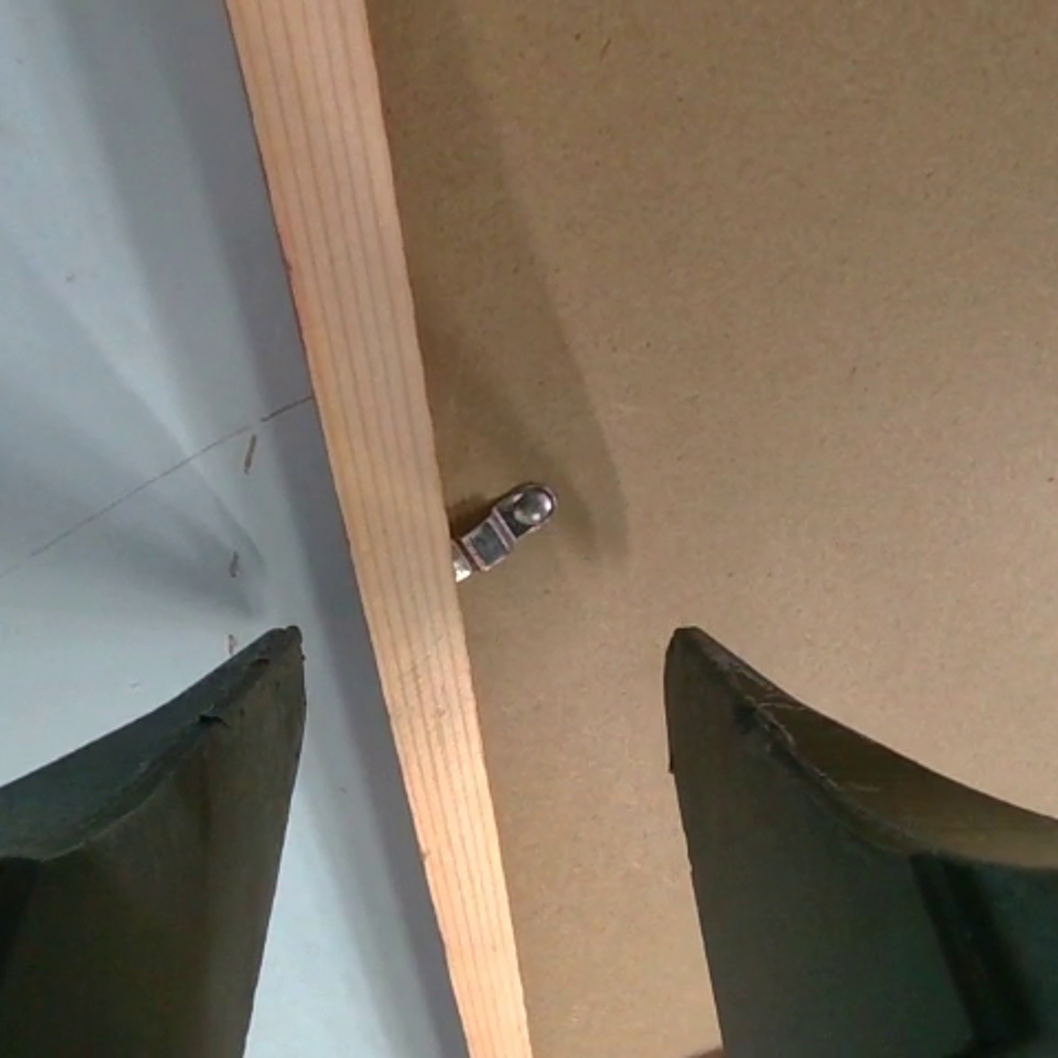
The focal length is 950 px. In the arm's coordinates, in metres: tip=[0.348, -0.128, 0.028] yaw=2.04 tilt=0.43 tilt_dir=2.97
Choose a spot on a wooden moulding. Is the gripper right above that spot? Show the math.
Wooden moulding: at (378, 441)
Where the gripper would land: (478, 644)
Offset right in the image ≈ -0.014 m
Offset up in the image ≈ 0.037 m
Image right, in the arm's axes = (cos(yaw), sin(yaw)) = (cos(2.04), sin(2.04)) = (-0.452, 0.892)
Image up, in the arm's axes = (-sin(yaw), cos(yaw)) = (-0.892, -0.452)
Move = offset right × image right + offset up × image up = -0.014 × (-0.452, 0.892) + 0.037 × (-0.892, -0.452) = (-0.027, -0.029) m
Target = tip + move = (0.348, -0.128) + (-0.027, -0.029) = (0.321, -0.157) m
Distance to move = √((-0.027)² + (-0.029)²) = 0.040 m
Lined up (within 0.02 m)? 0.040 ≥ 0.02, so no
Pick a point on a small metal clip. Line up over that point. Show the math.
Small metal clip: at (503, 530)
Where the gripper would land: (478, 644)
Offset right in the image ≈ 0.006 m
Offset up in the image ≈ 0.016 m
Image right, in the arm's axes = (cos(yaw), sin(yaw)) = (cos(2.04), sin(2.04)) = (-0.452, 0.892)
Image up, in the arm's axes = (-sin(yaw), cos(yaw)) = (-0.892, -0.452)
Move = offset right × image right + offset up × image up = 0.006 × (-0.452, 0.892) + 0.016 × (-0.892, -0.452) = (-0.017, -0.002) m
Target = tip + move = (0.348, -0.128) + (-0.017, -0.002) = (0.331, -0.130) m
Distance to move = √((-0.017)² + (-0.002)²) = 0.017 m
Lined up before the move (within 0.02 m)? 0.017 < 0.02, so yes
